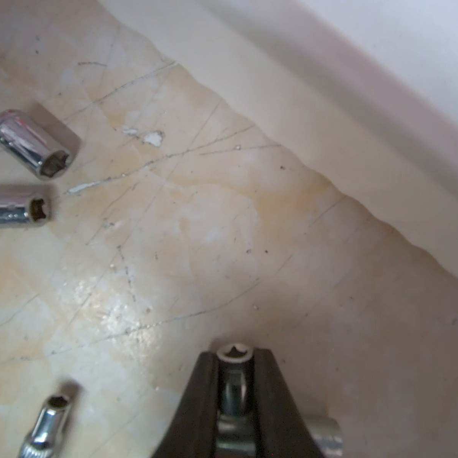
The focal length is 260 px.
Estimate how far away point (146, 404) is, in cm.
10.0
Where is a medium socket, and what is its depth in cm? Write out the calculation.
Pixel: (18, 134)
Edges: (17, 159), (42, 129)
Apparent span = sqrt((42 - 17)^2 + (159 - 129)^2) = 39 px
Real span ≈ 1.3 cm
Depth = focal length * real span / apparent span = 260 * 1.3 / 39 = 8.7 cm
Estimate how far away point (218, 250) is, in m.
0.10
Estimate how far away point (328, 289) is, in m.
0.10
